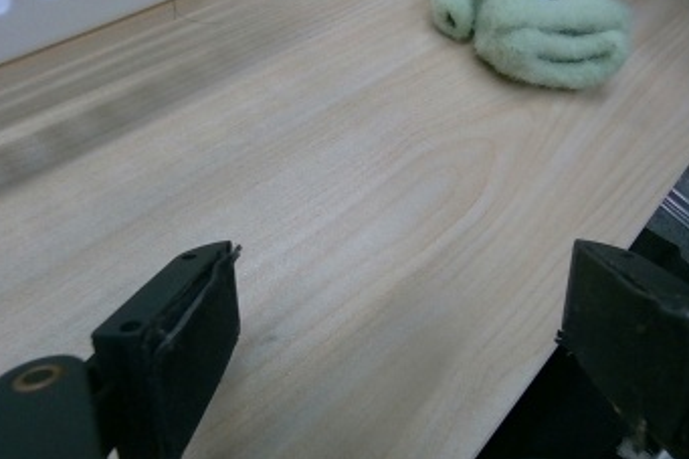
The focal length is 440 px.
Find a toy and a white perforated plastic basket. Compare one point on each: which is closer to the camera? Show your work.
Toy: at (550, 33), depth: about 17.6 cm
White perforated plastic basket: at (1, 25), depth: about 12.6 cm
Depths: 12.6 < 17.6
Answer: white perforated plastic basket
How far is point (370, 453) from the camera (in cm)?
10.6
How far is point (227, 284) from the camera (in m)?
0.088
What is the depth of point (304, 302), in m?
0.121
